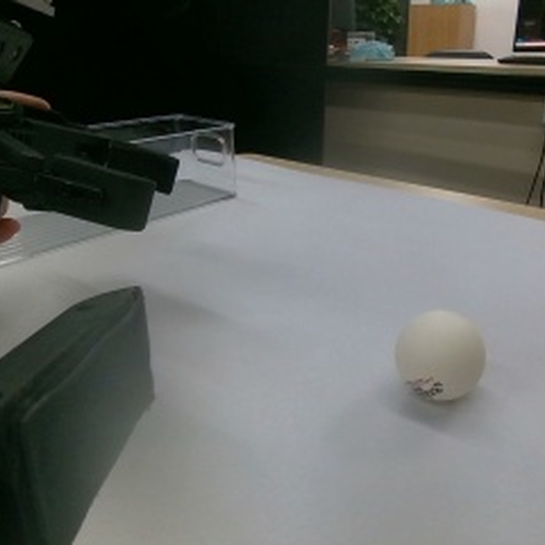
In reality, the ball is 38 millimetres wide.
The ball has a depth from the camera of 206 millimetres.
